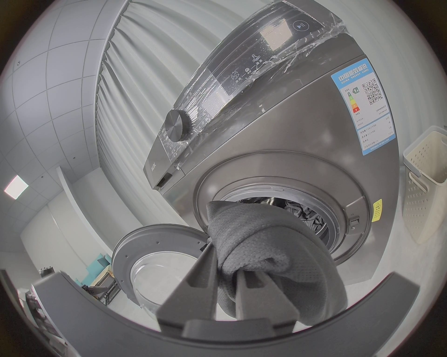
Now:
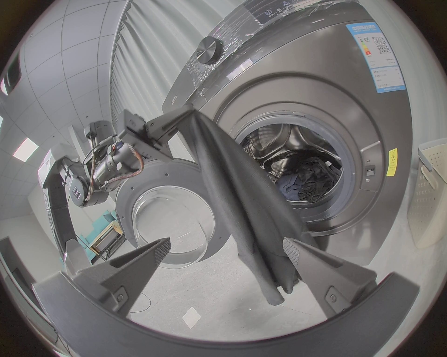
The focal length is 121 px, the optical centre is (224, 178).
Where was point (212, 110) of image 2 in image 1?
[191, 183]
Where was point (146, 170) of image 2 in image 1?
[137, 240]
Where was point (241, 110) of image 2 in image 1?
[219, 183]
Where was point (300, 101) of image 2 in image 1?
[277, 175]
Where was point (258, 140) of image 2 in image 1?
hidden
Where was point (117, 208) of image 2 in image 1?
[115, 273]
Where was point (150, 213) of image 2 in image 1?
[148, 276]
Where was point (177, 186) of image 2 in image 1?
[170, 252]
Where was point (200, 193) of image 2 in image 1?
[193, 255]
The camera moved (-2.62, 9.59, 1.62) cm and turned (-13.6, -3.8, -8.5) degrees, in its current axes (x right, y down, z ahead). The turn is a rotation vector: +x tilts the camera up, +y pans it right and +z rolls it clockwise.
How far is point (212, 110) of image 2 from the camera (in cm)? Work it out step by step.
In image 1: (191, 183)
Lens distortion: too large to triangulate
Estimated depth ≈ 26.6 cm
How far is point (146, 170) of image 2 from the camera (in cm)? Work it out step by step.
In image 1: (137, 240)
Lens distortion: too large to triangulate
Estimated depth ≈ 32.6 cm
